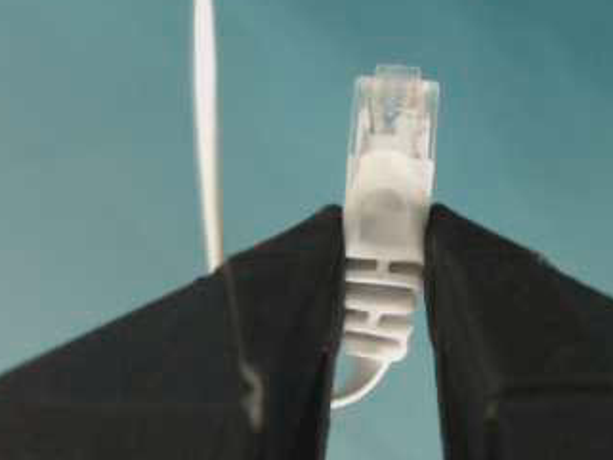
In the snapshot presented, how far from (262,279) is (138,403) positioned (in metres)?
0.032

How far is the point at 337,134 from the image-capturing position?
0.212 metres

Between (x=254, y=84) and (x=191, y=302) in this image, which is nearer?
(x=191, y=302)

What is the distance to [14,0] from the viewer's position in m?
0.215

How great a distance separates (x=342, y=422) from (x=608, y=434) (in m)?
0.140

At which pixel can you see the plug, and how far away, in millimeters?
(390,210), 151 millimeters

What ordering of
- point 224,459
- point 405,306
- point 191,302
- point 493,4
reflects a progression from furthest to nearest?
point 493,4 > point 405,306 > point 191,302 > point 224,459

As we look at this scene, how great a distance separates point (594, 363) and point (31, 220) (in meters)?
0.146

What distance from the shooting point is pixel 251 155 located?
0.214 meters

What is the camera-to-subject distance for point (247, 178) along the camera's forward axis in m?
0.214

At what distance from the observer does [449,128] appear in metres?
0.210

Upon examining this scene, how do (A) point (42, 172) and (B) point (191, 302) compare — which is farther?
(A) point (42, 172)

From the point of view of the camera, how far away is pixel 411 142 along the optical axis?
152mm

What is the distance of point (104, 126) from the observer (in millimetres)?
216

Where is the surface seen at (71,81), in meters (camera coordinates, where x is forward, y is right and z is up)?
(0.216, -0.040, 0.026)

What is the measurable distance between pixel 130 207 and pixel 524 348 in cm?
13.2

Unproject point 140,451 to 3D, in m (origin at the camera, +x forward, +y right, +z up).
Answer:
(0.078, -0.010, -0.014)

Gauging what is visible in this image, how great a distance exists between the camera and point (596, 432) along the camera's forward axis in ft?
0.262
